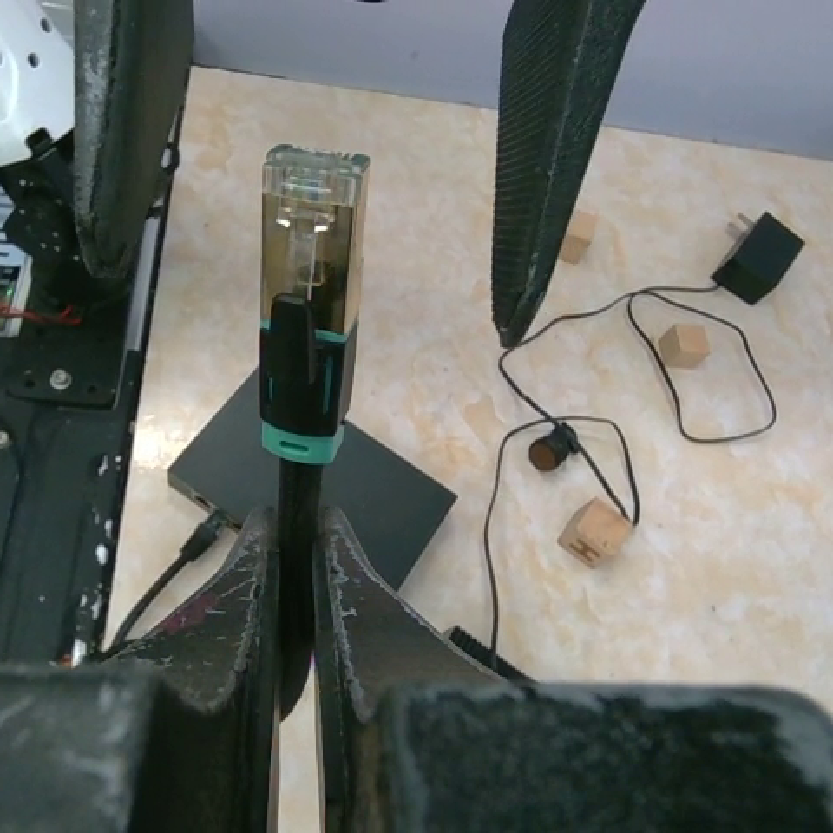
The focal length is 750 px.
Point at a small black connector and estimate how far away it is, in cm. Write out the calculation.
Pixel: (748, 273)
Endpoints: (735, 294), (783, 226)
Span in pixels = √((783 − 735)² + (294 − 226)²) = 83 px
Real span ≈ 7.3 cm
Depth = focal length × real span ÷ span in pixels = 750 × 7.3 ÷ 83 = 66.0 cm
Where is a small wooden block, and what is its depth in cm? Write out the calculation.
Pixel: (596, 530)
Endpoints: (578, 557), (613, 509)
Span in pixels = √((613 − 578)² + (557 − 509)²) = 59 px
Real span ≈ 3.9 cm
Depth = focal length × real span ÷ span in pixels = 750 × 3.9 ÷ 59 = 49.6 cm
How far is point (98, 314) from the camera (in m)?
0.524
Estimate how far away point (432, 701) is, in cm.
3.4
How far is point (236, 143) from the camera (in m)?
0.626
